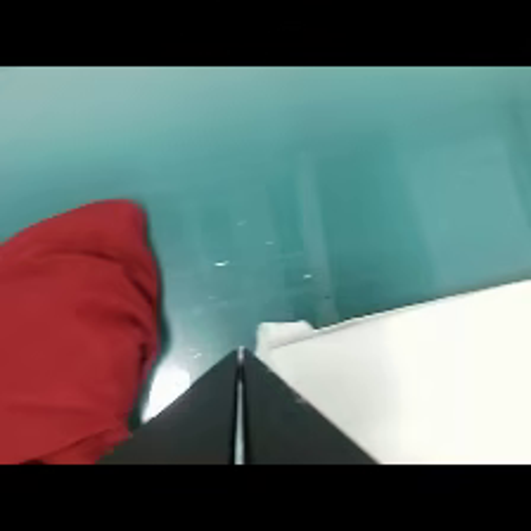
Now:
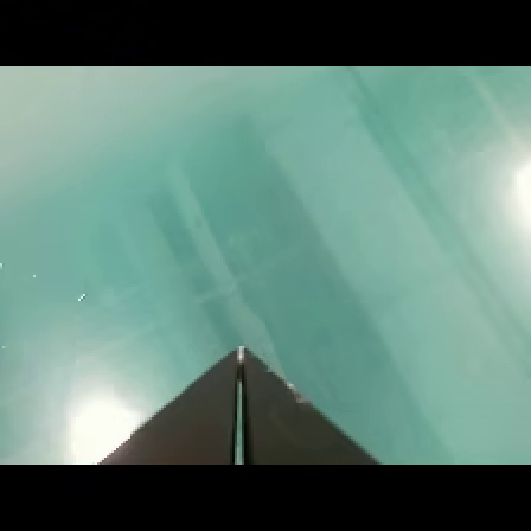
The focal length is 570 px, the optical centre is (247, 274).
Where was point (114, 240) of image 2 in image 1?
[349, 233]
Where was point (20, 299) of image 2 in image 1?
[246, 266]
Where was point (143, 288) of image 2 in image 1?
[367, 287]
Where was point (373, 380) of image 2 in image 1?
out of view
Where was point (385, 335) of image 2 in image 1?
out of view
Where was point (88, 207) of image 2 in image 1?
[331, 194]
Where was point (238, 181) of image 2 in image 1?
[487, 207]
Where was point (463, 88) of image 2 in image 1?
out of view
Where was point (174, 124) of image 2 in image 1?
[432, 134]
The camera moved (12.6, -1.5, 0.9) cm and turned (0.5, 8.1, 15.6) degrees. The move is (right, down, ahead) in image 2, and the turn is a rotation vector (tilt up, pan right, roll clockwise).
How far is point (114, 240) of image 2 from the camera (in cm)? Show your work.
Match in image 1: (349, 233)
Lens distortion: small
With the camera's turn undone = (349, 233) rotated by (-0.5, -8.1, -15.6) degrees = (254, 224)
Disparity in x = 254 - 114 = 140 px
Pixels from centre = 254 - 247 = 7 px
Depth = (focal length * move right - pixels from centre * move ahead) / disparity = (570 * 12.6 - 7 * 0.9) / 140 = (7182 - 6.3) / 140 = 7175.7 / 140 = 51.3 cm
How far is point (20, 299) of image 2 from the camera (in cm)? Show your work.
Match in image 1: (246, 266)
Lens distortion: small
With the camera's turn undone = (246, 266) rotated by (-0.5, -8.1, -15.6) degrees = (164, 282)
Disparity in x = 164 - 20 = 144 px
Pixels from centre = 164 - 247 = -83 px
Depth = (focal length * move right - pixels from centre * move ahead) / disparity = (570 * 12.6 - (-83) * 0.9) / 144 = (7182 - (-74.7)) / 144 = 7256.7 / 144 = 50.4 cm
